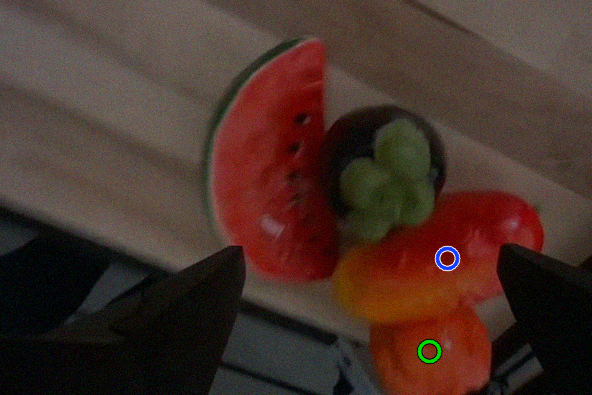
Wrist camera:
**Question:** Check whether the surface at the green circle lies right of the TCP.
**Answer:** yes

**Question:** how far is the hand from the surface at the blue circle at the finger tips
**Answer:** about 69 mm

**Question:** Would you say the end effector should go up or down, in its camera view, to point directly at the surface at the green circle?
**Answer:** down

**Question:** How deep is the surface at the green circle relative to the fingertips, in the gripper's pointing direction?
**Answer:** about 65 mm

